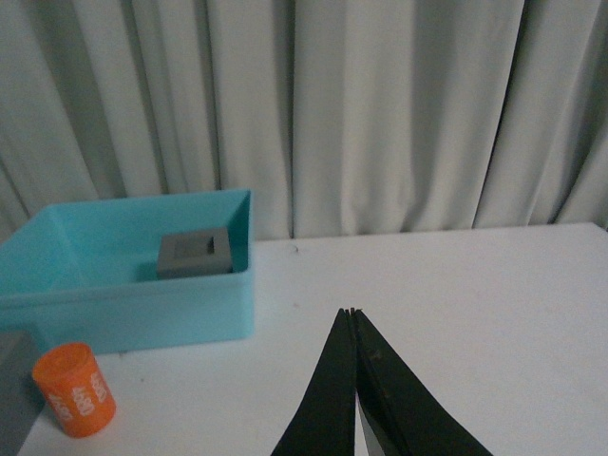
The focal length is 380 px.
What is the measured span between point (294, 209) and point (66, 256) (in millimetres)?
373

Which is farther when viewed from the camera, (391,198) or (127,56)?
(391,198)

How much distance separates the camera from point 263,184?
608 mm

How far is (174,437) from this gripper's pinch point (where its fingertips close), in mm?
337

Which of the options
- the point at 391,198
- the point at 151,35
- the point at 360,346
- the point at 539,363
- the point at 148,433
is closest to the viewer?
the point at 360,346

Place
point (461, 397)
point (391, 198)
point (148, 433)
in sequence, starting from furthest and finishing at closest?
point (391, 198) → point (461, 397) → point (148, 433)

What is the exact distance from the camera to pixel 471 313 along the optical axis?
0.495 metres

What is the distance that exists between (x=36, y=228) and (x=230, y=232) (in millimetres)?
278

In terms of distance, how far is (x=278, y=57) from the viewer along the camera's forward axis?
1.695 feet

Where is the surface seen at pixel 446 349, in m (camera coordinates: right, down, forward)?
(0.167, 0.138, 0.445)

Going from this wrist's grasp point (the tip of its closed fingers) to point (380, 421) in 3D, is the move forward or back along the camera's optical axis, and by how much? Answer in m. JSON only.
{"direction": "back", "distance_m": 0.030}

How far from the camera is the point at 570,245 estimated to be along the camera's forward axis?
62.0 cm

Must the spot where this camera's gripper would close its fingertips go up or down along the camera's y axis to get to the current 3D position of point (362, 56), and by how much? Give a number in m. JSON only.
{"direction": "up", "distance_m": 0.259}

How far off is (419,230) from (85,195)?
0.561 meters

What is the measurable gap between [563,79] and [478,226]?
25.9 cm

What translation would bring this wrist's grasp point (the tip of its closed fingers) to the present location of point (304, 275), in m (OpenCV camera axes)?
(-0.008, 0.042, 0.472)

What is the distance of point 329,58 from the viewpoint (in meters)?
0.495

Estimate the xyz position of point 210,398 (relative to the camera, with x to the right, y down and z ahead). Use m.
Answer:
(-0.098, 0.174, 0.393)

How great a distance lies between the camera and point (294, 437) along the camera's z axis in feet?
0.198

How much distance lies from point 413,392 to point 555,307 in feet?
1.764

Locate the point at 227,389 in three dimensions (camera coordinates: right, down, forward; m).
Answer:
(-0.082, 0.167, 0.403)

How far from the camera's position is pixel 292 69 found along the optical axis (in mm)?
529

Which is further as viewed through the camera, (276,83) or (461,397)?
(276,83)

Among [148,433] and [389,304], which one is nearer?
[148,433]

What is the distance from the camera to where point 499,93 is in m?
0.530

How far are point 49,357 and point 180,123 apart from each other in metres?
0.340

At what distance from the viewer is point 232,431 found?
361 mm
